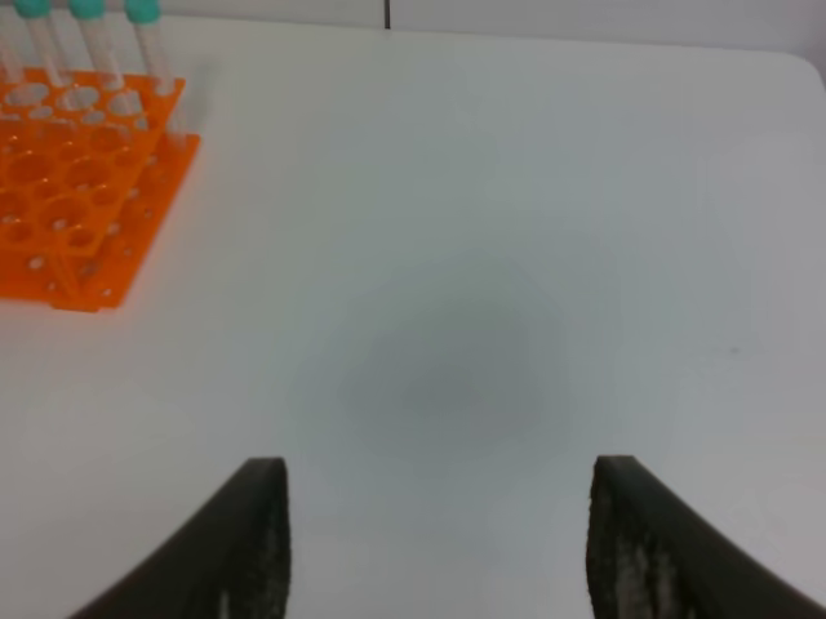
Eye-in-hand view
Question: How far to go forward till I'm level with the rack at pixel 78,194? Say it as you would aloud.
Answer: thirty-four centimetres

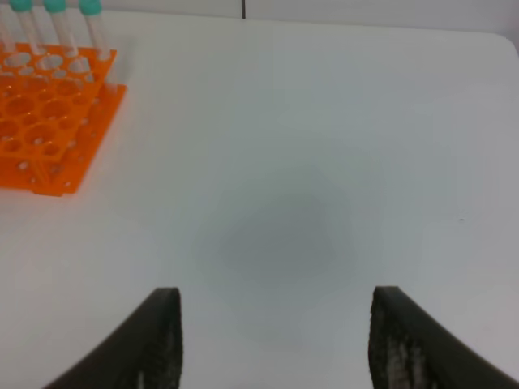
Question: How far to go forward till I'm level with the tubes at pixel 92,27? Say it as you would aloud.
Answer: forty-one centimetres

